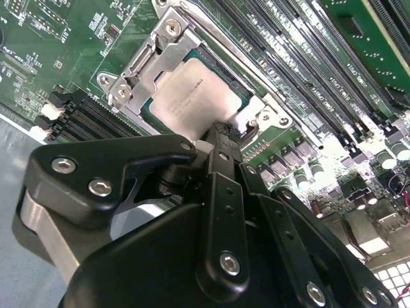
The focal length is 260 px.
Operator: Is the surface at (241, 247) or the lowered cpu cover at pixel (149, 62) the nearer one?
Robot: surface at (241, 247)
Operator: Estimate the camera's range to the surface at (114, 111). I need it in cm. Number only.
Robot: 16.1
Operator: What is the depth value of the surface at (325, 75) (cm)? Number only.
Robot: 13.6
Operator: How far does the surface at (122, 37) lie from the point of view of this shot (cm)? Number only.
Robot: 13.5
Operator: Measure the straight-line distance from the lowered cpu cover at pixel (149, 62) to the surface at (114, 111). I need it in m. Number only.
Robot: 0.043
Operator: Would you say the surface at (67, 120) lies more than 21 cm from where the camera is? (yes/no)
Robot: no
